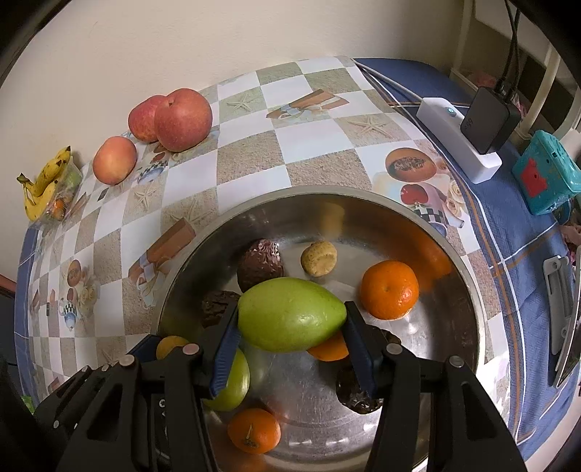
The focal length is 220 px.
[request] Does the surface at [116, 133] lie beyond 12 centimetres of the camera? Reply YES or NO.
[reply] YES
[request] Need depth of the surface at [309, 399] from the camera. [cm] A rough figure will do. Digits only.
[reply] 13
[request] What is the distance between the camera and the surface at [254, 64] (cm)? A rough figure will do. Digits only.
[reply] 28
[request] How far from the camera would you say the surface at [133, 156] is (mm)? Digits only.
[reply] 244
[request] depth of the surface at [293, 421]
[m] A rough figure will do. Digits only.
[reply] 0.13
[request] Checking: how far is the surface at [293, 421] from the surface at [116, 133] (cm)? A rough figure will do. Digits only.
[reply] 53
